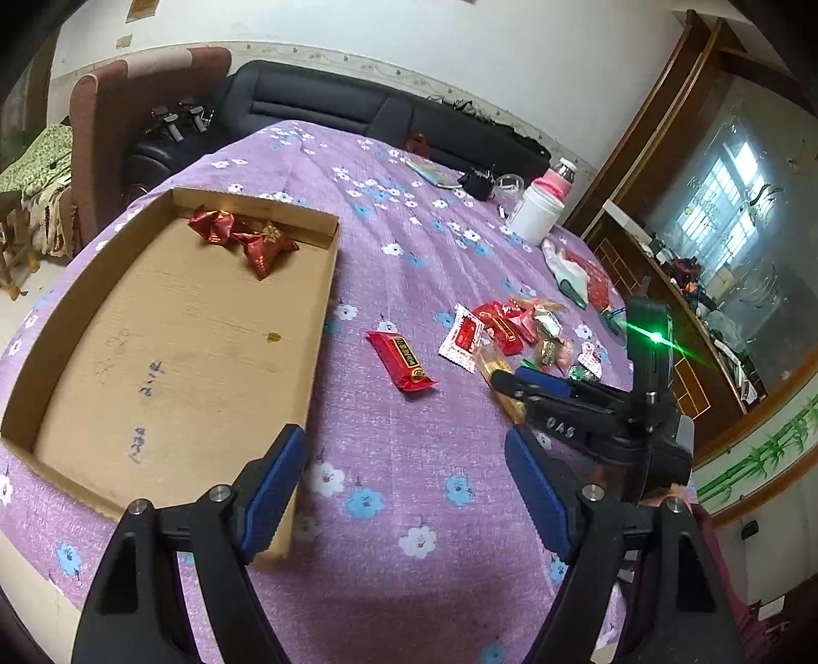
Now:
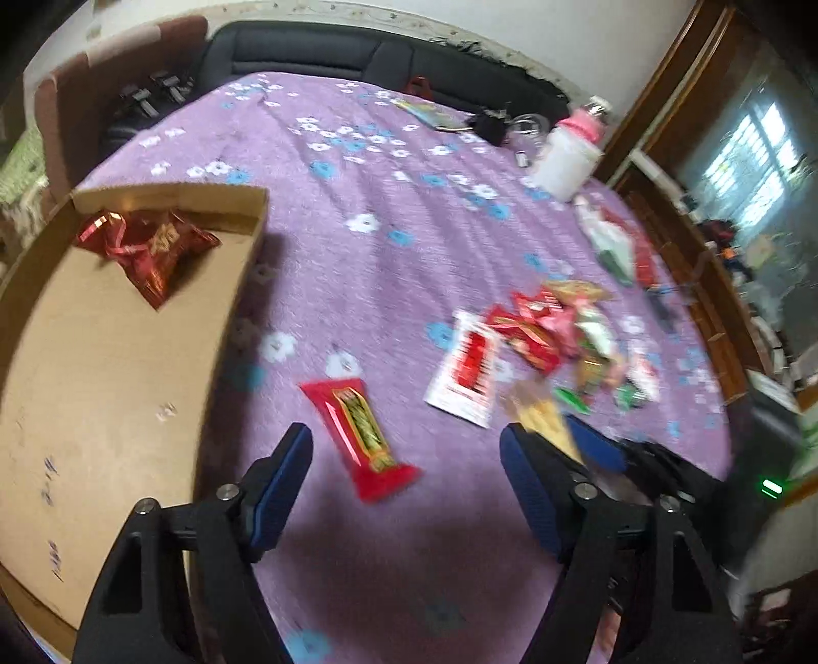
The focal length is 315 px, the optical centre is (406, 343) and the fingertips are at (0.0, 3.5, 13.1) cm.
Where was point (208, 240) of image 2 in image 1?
[293, 244]
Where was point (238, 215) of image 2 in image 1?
[316, 232]
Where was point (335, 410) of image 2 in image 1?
[389, 345]
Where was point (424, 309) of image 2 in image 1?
[434, 304]
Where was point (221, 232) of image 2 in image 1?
[299, 242]
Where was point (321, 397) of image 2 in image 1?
[381, 338]
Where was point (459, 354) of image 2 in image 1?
[459, 329]
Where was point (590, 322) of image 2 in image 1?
[544, 315]
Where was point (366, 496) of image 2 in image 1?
[407, 389]
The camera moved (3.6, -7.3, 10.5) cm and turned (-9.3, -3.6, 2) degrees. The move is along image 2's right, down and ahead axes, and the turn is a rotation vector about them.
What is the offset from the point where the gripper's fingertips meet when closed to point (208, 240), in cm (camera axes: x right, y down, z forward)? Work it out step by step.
Match in image 1: (293, 244)
Lens distortion: too large to triangulate
Depth ≈ 17.6 cm
Right of the camera ≈ -13.5 cm
Down from the camera ≈ -7.0 cm
Offset = (right, down, depth) − fingertips = (-13.5, -7.0, 17.6) − (0.0, 3.5, 13.1) = (-13.5, -10.5, 4.5) cm
Would closing now pinch that exact spot? no
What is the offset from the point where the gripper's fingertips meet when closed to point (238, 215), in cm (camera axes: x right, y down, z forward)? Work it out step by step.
Match in image 1: (316, 232)
Lens distortion: too large to triangulate
Depth ≈ 18.5 cm
Right of the camera ≈ -11.8 cm
Down from the camera ≈ -9.0 cm
Offset = (right, down, depth) − fingertips = (-11.8, -9.0, 18.5) − (0.0, 3.5, 13.1) = (-11.8, -12.5, 5.4) cm
Would closing now pinch that exact spot? no
